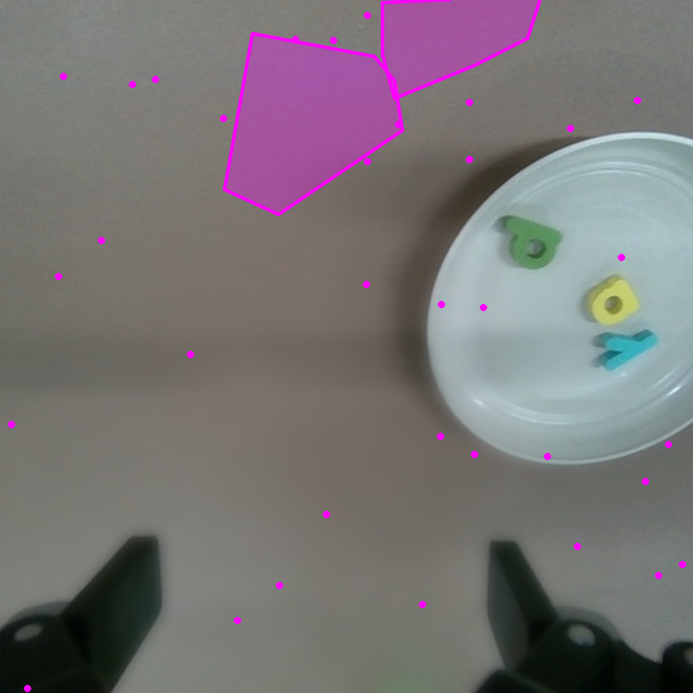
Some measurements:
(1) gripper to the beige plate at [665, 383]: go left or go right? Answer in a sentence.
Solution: To bring the tool in line with the beige plate at [665, 383], nudge it right.
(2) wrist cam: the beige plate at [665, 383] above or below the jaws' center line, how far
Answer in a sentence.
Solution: In the wrist view, the vertical jog that puts the tool tip in line with the beige plate at [665, 383] is 16 millimetres up.
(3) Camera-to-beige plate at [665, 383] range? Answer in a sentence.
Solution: The depth of the beige plate at [665, 383] is 353 millimetres.
